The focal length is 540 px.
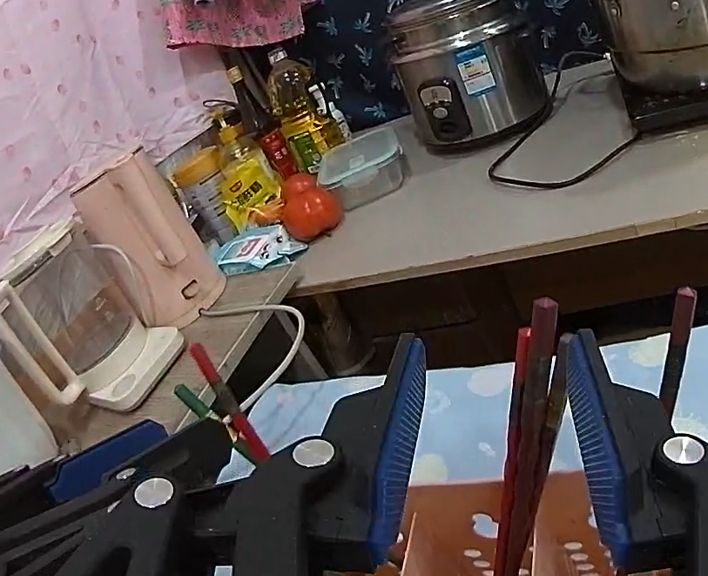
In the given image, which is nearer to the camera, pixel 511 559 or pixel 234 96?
pixel 511 559

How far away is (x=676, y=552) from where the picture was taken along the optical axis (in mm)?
60

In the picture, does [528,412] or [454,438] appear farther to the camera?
[454,438]

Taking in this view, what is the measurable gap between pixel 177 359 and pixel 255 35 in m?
0.766

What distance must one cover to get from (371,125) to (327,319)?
1.969ft

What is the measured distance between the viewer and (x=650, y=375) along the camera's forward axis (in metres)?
0.382

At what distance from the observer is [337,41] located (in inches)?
45.38

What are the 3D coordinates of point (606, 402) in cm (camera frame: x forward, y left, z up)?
(8.6, -4.3, -2.1)

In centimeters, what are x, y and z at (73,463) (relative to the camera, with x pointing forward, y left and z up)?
(18.4, 11.4, -7.0)

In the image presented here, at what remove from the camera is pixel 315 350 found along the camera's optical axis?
904 millimetres

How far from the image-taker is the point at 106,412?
65.2 centimetres

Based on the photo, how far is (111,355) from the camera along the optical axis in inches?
25.51

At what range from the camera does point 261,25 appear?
1091 mm

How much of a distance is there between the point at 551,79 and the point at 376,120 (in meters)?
0.452

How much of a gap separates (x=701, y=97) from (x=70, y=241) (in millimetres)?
841

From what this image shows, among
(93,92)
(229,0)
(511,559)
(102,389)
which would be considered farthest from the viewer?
(229,0)

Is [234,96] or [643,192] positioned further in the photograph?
[234,96]

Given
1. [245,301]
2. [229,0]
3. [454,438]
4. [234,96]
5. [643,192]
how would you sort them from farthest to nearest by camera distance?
[234,96] → [229,0] → [245,301] → [643,192] → [454,438]

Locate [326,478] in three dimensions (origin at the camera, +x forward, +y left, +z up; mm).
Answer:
(79, 5, -29)

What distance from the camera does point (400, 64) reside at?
837mm

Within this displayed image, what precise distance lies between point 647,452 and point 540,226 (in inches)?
21.90

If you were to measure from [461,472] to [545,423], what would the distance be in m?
0.241

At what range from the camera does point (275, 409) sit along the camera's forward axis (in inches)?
23.61
